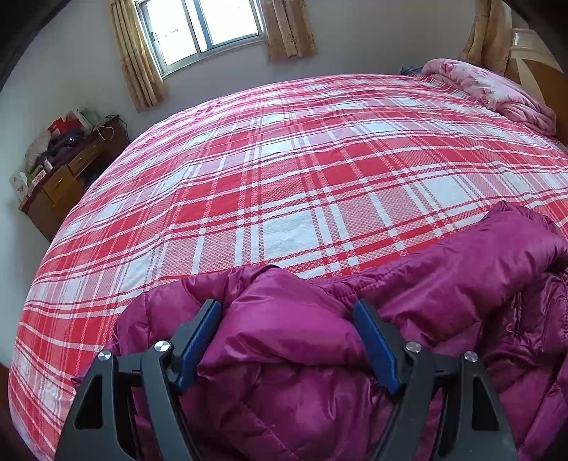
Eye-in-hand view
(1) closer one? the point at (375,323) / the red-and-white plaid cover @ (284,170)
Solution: The point at (375,323).
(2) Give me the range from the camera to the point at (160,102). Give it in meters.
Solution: 1.394 m.
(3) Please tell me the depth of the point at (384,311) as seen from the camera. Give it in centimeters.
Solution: 10.9 cm.
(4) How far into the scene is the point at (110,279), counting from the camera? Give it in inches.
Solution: 7.4 in.
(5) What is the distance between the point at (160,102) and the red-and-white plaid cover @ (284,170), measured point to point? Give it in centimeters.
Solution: 198.3 cm.
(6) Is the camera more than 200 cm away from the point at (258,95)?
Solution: No.
